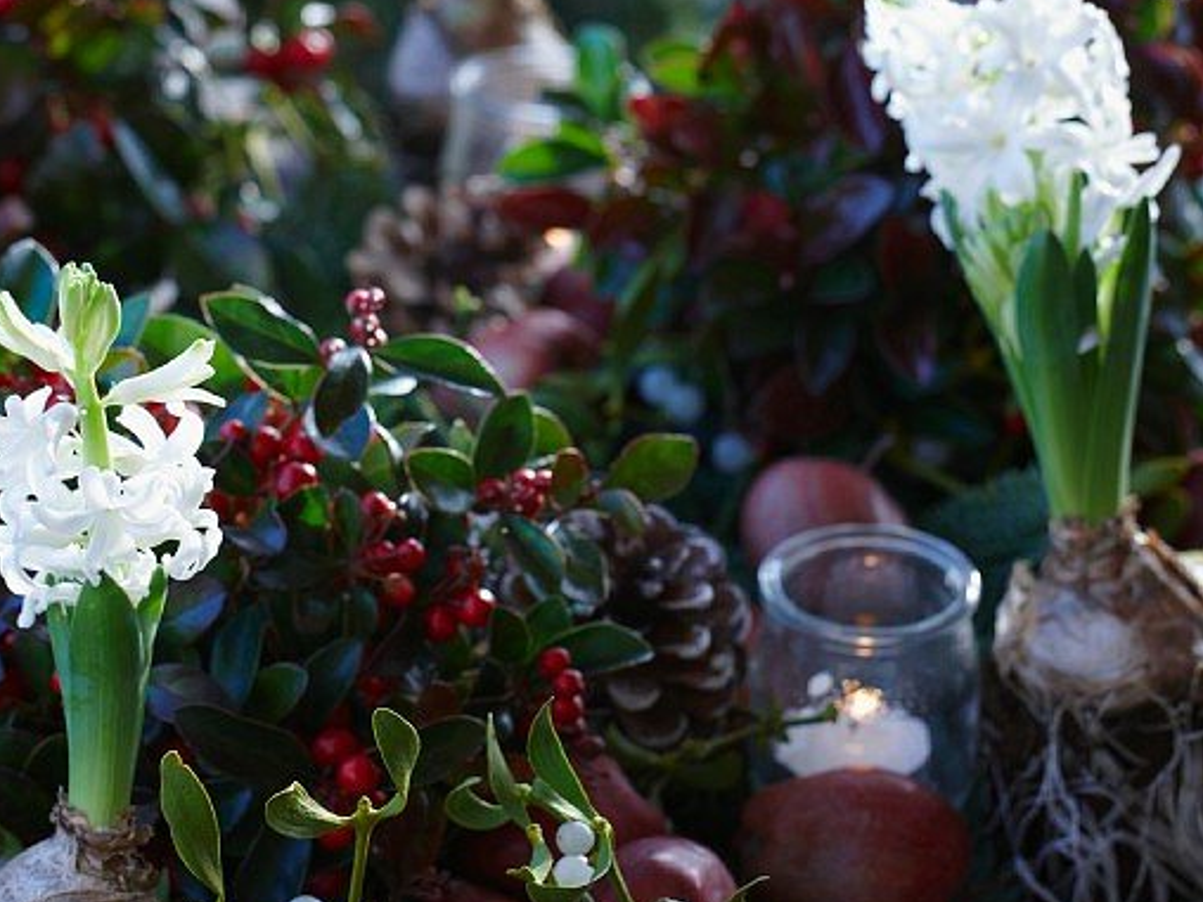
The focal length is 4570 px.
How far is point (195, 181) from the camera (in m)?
1.54
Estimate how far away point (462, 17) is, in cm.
170.1
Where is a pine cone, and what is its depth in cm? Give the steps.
Pixel: (678, 633)
Endpoints: (661, 510), (685, 742)
Apparent size = sqrt((685 - 661)**2 + (742 - 510)**2) = 233 px
True size ~ 6.7 cm
Depth = focal length * true size / apparent size = 4570 * 6.7 / 233 = 131.4 cm
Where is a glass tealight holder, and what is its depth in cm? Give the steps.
Pixel: (867, 654)
Endpoints: (834, 524), (903, 775)
Apparent size = sqrt((903 - 834)**2 + (775 - 524)**2) = 260 px
True size ~ 7.5 cm
Depth = focal length * true size / apparent size = 4570 * 7.5 / 260 = 131.8 cm
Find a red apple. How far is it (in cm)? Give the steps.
Pixel: (860, 853)
Endpoints: (744, 820), (965, 881)
Apparent size = sqrt((965 - 744)**2 + (881 - 820)**2) = 229 px
True size ~ 6.5 cm
Depth = focal length * true size / apparent size = 4570 * 6.5 / 229 = 129.7 cm
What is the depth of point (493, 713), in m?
1.27
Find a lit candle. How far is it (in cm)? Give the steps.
Pixel: (856, 732)
Endpoints: (775, 744), (929, 732)
Apparent size = sqrt((929 - 775)**2 + (744 - 732)**2) = 154 px
True size ~ 4.5 cm
Depth = focal length * true size / apparent size = 4570 * 4.5 / 154 = 133.5 cm
